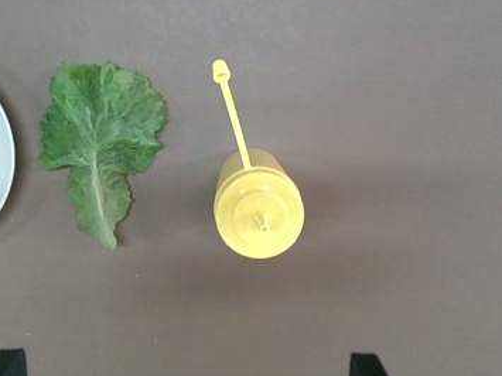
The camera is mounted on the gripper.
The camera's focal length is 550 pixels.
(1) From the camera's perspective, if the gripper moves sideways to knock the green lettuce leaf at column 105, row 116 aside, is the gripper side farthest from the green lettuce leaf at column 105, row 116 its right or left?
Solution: Right
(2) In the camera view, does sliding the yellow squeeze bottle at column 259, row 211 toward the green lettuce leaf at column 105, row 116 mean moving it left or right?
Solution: Left
